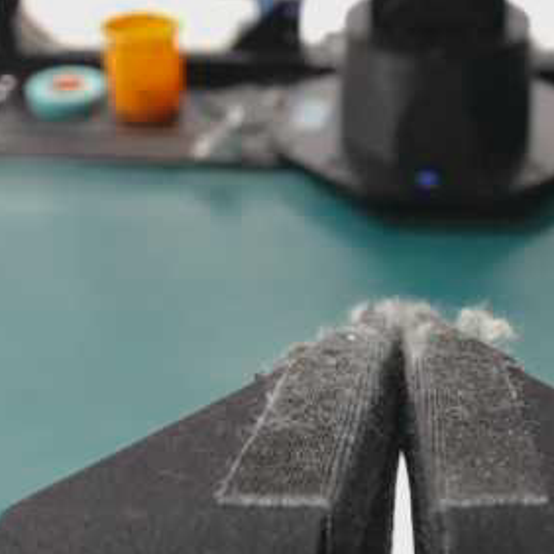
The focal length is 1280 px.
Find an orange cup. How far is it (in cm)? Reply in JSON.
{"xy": [144, 67], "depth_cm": 84.9}
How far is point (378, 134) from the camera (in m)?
0.753
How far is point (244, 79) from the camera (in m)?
0.924
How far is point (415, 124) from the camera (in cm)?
73.6
